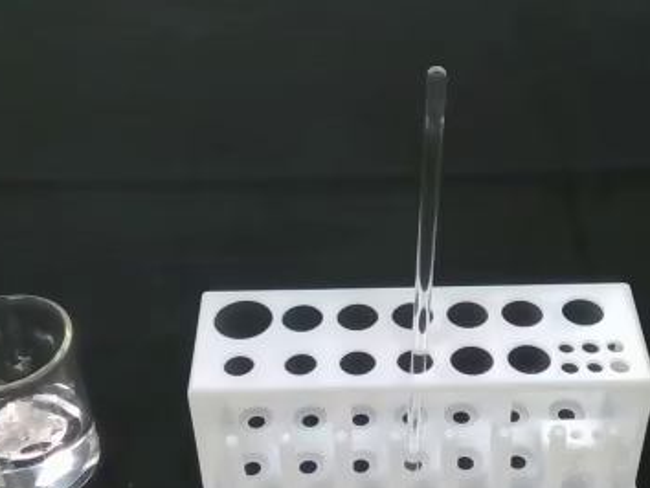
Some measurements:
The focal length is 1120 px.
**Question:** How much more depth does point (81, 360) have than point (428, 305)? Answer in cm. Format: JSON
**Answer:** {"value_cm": 14.5}

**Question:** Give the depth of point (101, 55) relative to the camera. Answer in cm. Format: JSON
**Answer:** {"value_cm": 94.5}

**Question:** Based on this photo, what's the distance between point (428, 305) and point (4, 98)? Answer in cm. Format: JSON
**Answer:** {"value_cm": 49.0}

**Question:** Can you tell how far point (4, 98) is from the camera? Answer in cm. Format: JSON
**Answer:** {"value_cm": 90.0}

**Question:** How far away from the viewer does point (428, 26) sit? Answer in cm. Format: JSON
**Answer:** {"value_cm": 96.5}

